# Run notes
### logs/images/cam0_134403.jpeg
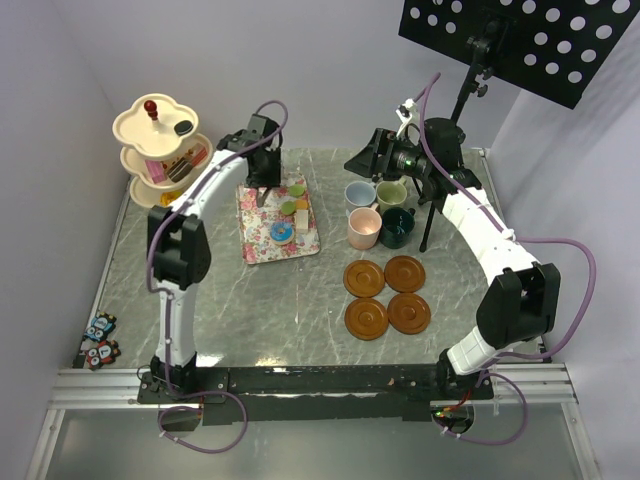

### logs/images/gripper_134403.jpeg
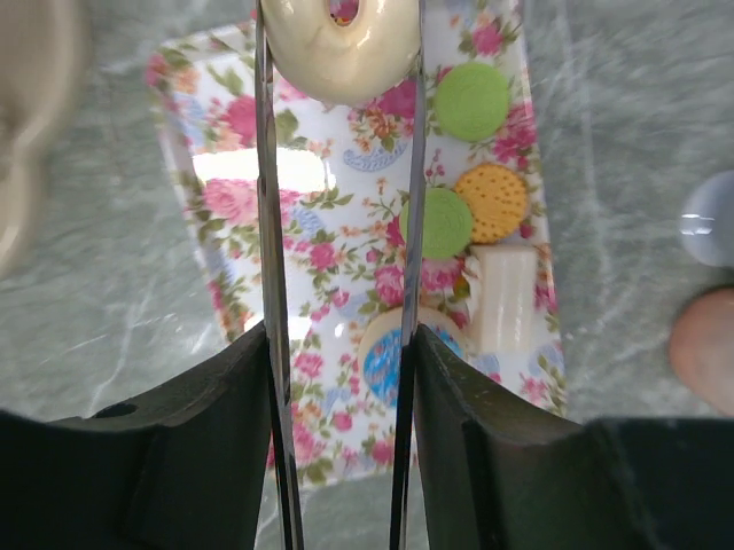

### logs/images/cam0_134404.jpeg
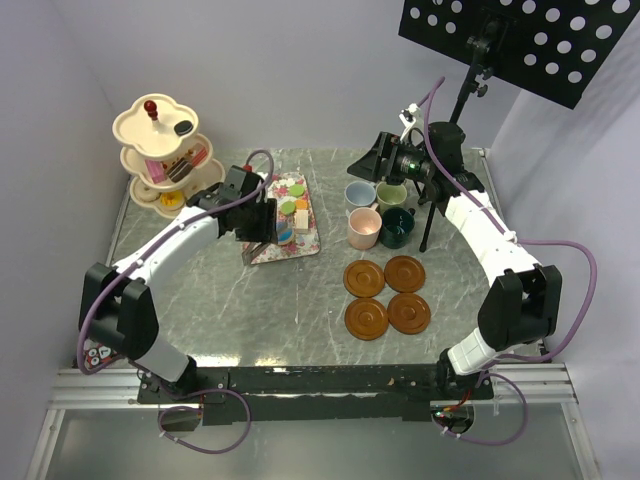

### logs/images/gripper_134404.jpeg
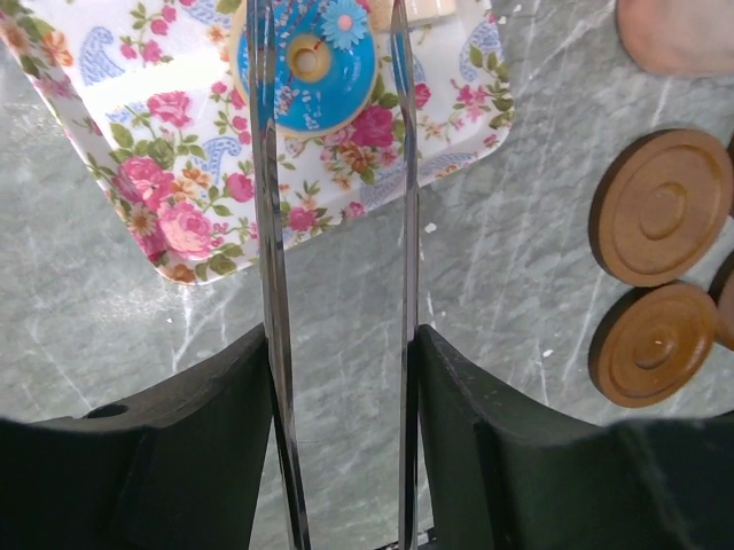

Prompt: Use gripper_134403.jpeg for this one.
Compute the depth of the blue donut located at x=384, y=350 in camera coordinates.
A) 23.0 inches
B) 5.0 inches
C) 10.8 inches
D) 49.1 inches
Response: C)

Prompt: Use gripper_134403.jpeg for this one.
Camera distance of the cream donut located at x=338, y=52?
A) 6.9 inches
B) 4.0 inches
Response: A)

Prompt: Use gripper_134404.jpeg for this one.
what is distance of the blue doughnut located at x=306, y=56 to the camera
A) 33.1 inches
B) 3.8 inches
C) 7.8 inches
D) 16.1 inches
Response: C)

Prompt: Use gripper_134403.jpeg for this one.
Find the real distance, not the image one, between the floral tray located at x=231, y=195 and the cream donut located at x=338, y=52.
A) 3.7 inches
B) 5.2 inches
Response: B)

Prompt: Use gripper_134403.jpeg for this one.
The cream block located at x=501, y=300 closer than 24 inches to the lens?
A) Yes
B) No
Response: A)

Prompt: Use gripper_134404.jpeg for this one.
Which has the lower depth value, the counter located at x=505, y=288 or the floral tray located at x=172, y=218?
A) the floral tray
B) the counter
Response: A)

